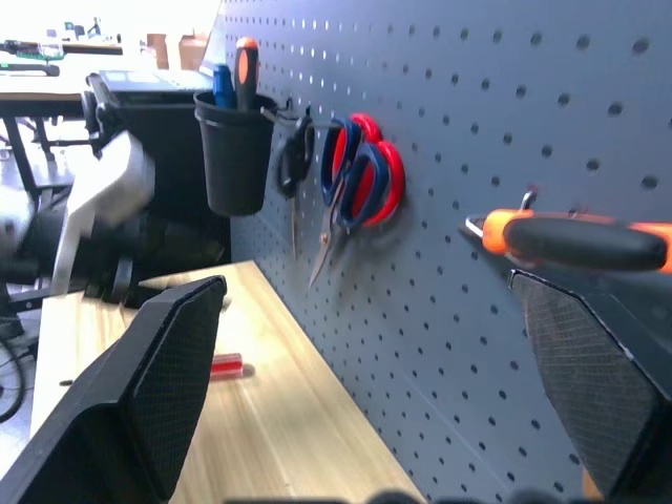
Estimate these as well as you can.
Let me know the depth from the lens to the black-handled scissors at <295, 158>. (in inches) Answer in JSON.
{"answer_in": 16.0}
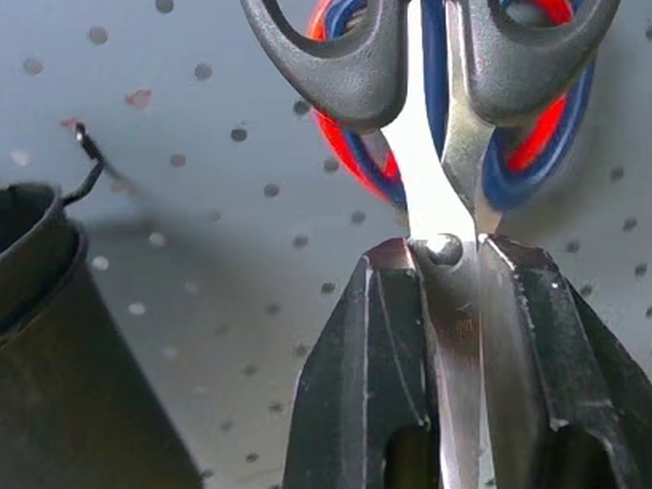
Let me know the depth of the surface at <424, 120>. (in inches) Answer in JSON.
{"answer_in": 3.9}
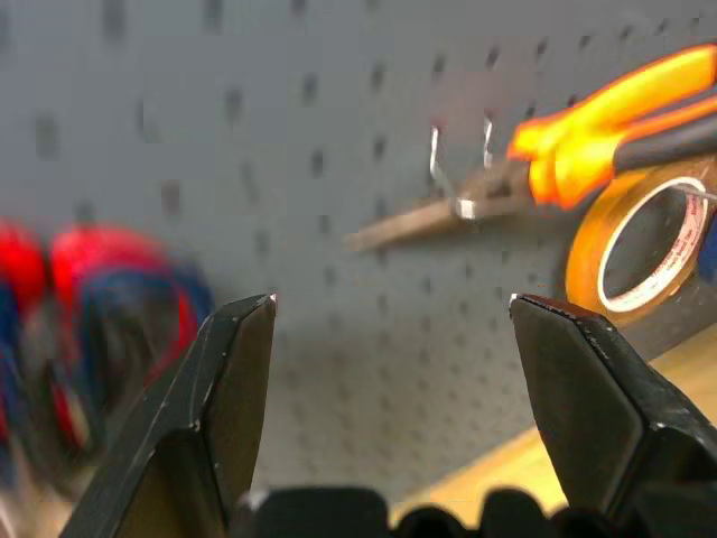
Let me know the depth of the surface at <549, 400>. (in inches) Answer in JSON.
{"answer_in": 3.5}
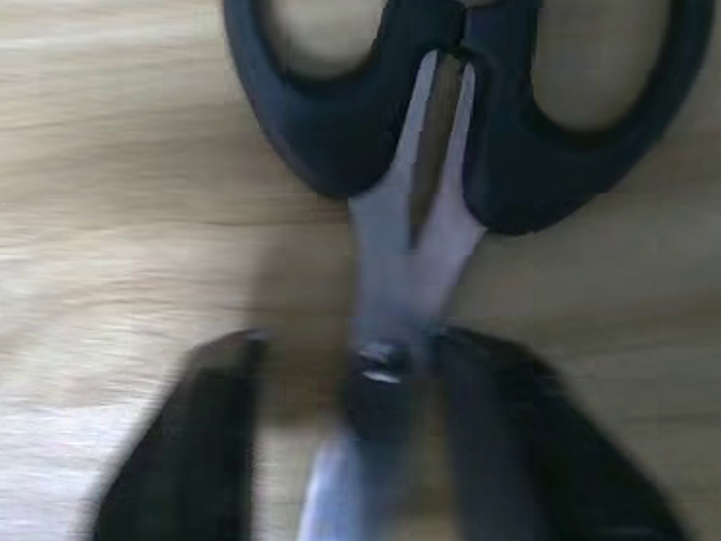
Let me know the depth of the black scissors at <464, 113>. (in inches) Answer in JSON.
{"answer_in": 4.3}
